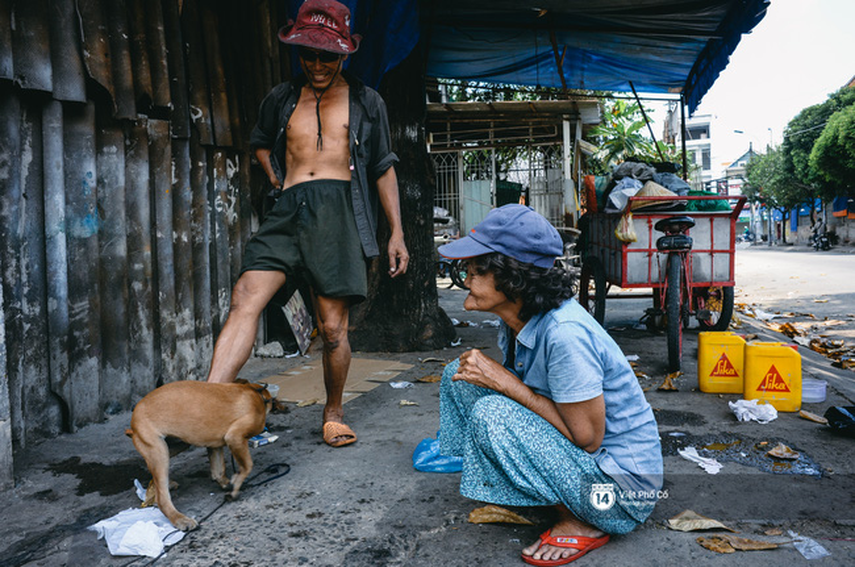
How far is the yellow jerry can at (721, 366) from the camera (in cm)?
385.9
